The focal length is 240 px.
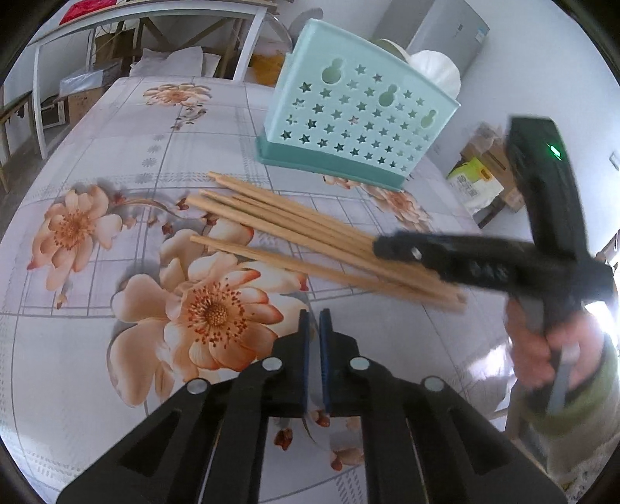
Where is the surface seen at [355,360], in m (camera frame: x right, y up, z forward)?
(0.016, -0.035, 0.078)

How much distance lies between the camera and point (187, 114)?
0.796 ft

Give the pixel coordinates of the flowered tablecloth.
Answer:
(78, 349)

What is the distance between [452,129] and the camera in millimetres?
1565

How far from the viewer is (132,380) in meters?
0.081

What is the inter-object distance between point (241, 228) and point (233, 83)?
391 mm

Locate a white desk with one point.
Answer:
(155, 9)

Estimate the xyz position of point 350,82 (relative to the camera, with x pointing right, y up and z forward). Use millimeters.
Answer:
(36, 162, 170)

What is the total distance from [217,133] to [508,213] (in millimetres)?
1772

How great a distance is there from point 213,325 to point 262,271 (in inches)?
1.93

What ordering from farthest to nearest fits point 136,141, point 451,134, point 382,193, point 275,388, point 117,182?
point 451,134
point 382,193
point 136,141
point 117,182
point 275,388

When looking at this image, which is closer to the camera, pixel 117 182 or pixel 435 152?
pixel 117 182

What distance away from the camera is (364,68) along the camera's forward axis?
6.21 inches

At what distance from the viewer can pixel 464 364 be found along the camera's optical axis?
0.167 meters

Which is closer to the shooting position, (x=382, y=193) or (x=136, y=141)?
(x=136, y=141)

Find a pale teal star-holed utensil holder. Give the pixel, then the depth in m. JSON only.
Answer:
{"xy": [348, 116], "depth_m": 0.202}

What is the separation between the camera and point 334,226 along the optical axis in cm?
19.5

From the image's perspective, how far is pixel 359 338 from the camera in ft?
0.489

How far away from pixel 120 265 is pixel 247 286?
85mm

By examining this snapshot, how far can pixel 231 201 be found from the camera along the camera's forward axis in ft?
0.568
